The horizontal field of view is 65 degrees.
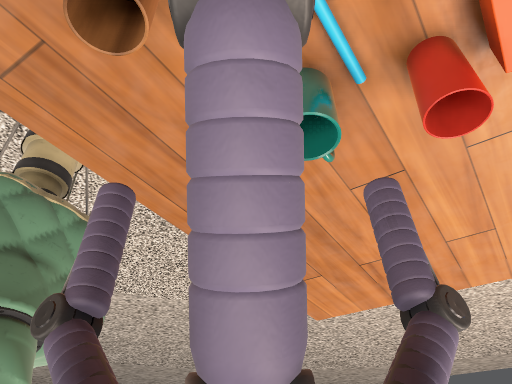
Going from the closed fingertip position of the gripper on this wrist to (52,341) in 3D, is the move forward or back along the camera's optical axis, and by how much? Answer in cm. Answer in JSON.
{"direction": "back", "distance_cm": 2.1}

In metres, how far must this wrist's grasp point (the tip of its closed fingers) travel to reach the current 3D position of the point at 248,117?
0.091

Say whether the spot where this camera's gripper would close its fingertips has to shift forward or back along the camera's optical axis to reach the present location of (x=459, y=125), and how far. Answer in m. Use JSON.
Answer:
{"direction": "forward", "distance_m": 0.298}

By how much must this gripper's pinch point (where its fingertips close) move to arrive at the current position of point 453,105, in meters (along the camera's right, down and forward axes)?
(0.223, -0.076, 0.314)

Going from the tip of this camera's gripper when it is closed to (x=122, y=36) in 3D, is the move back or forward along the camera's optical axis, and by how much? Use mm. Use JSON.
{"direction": "forward", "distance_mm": 239}

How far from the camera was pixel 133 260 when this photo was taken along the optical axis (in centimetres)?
257.3

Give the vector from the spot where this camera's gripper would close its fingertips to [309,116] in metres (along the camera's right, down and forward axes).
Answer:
(0.072, -0.077, 0.384)

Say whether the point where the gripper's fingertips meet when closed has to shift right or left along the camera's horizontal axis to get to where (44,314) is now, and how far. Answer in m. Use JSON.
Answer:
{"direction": "left", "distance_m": 0.059}

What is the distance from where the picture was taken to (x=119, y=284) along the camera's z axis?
9.375 ft

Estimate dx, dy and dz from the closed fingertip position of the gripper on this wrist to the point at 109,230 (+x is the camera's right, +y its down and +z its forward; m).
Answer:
(-0.046, 0.033, 0.002)

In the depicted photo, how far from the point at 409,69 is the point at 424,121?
81 millimetres

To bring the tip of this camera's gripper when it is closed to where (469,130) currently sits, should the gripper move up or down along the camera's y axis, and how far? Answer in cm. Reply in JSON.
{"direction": "up", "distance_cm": 4.4}

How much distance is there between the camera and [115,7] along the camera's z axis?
0.394 metres

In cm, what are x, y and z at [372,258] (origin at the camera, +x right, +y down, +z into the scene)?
(24.6, 14.0, 84.2)

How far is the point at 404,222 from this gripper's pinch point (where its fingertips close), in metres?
0.061

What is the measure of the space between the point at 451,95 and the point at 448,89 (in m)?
0.080

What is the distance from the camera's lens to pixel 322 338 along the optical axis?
12.339 feet

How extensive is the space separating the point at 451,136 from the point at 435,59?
0.082m

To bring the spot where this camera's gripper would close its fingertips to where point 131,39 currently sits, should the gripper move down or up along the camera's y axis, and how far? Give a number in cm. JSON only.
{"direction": "up", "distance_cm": 11.9}

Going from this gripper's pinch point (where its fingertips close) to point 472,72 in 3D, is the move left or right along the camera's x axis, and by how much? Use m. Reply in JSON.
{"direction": "right", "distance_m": 0.218}
